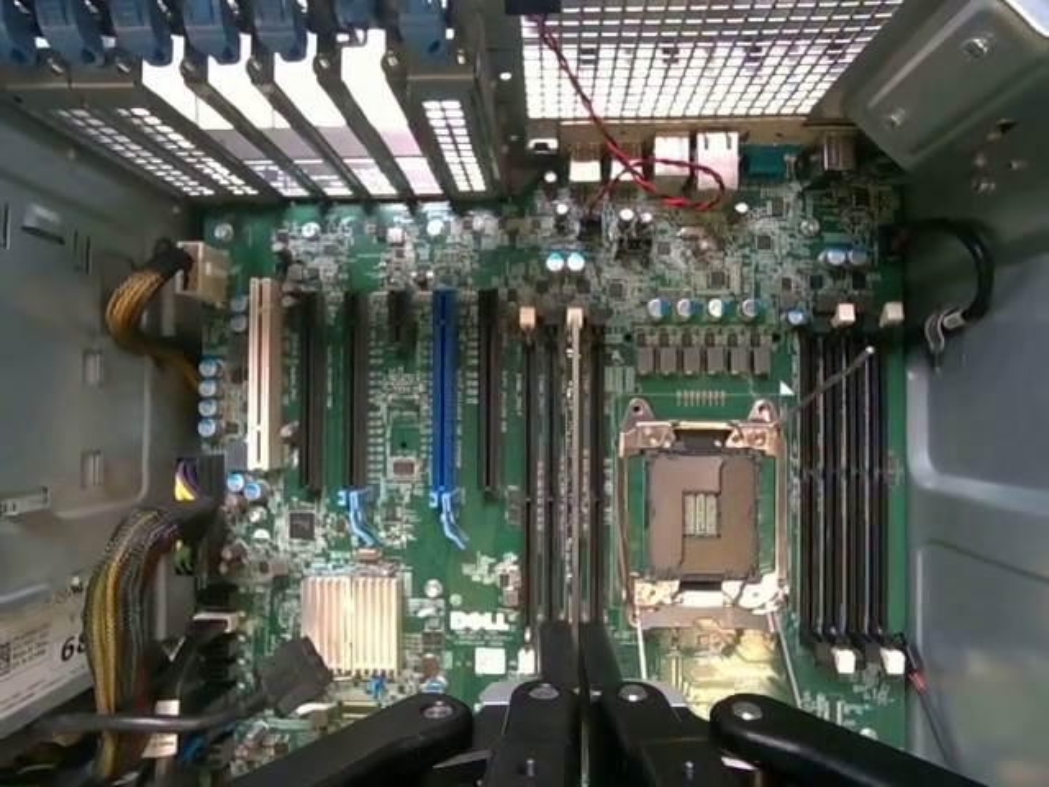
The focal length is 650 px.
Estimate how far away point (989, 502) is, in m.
0.236
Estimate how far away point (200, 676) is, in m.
0.288
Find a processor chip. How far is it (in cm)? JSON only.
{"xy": [700, 495], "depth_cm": 29.0}
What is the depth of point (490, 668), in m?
0.293
